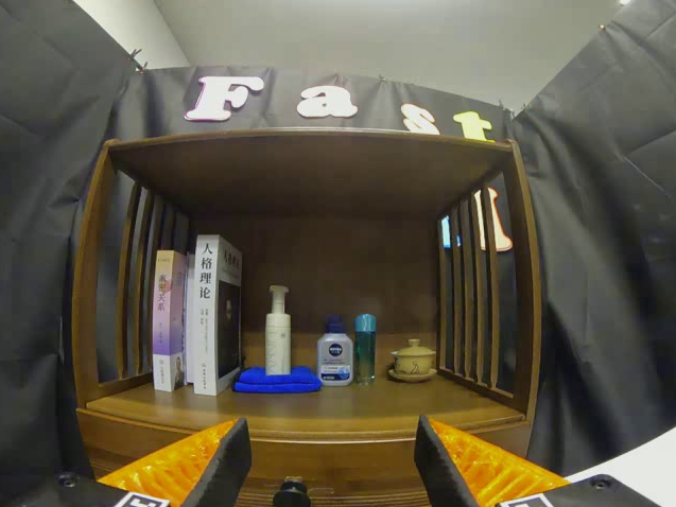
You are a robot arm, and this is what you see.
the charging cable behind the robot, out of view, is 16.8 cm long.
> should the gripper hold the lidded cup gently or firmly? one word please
gently
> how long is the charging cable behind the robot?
16.8 cm
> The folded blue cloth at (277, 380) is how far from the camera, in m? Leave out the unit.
0.490
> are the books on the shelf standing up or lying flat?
standing upright
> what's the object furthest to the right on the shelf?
it's a small tan lidded cup sitting on a saucer.
